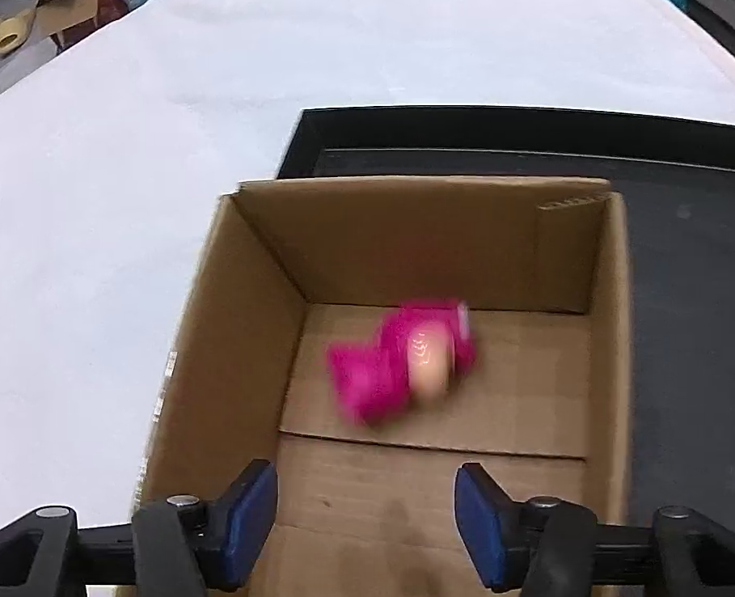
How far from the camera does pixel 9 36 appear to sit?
1543 millimetres

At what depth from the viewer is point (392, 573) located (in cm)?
23.7

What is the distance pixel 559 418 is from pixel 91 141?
0.416 m

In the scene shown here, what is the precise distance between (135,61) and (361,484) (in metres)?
0.436

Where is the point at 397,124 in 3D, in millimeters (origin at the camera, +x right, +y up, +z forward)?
(17, 101, 340)

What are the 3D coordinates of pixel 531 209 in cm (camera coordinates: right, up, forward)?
(6.1, 3.3, 21.5)

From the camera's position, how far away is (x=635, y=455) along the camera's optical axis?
0.815 feet

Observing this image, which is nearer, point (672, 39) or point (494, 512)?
point (494, 512)

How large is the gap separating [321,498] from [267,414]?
4.6 cm

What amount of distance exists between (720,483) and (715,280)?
0.104 metres

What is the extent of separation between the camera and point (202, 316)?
0.719ft

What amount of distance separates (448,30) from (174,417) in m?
0.344

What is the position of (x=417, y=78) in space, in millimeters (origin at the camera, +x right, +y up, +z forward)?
(34, 152, 394)

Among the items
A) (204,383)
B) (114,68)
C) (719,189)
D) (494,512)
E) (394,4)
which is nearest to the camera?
(494,512)

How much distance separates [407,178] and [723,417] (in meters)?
0.184

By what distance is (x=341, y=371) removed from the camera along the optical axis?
262mm

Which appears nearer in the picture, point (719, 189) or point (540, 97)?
point (719, 189)

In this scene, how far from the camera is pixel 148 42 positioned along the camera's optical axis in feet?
1.661

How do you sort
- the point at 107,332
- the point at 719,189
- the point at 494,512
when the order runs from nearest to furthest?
the point at 494,512
the point at 719,189
the point at 107,332

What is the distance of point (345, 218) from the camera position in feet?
0.789

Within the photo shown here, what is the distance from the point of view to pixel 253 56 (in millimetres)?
451

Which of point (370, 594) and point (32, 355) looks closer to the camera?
point (370, 594)

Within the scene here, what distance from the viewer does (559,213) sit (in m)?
0.214
